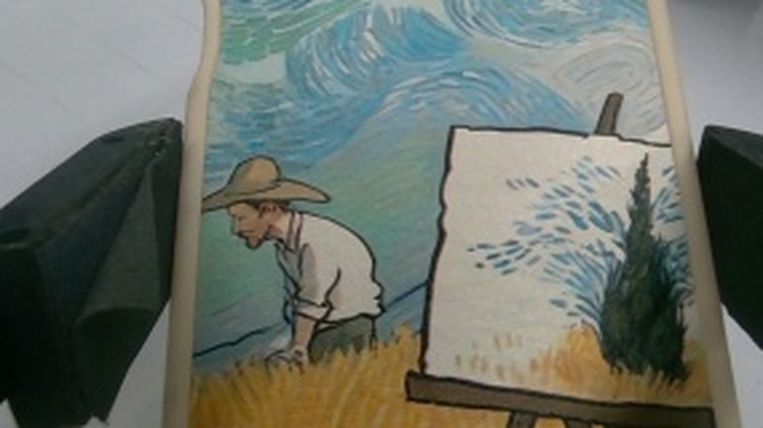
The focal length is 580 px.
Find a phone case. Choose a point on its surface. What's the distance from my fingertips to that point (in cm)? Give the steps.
Where the fingertips would meet: pixel (435, 165), depth ≈ 10.8 cm
Phone case: pixel (445, 333), depth ≈ 8.0 cm
Forward = object depth - fingertip depth = 8.0 - 10.8 = -2.8 cm
Right of the fingertips ≈ 0.0 cm
Down from the fingertips ≈ 2.4 cm
Distance = sqrt(forward^2 + right^2 + down^2) = sqrt((-2.8)^2 + 0.0^2 + 2.4^2) = 3.7 cm
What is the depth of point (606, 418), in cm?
7.7
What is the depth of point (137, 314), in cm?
7.8
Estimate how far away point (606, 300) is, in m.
0.081
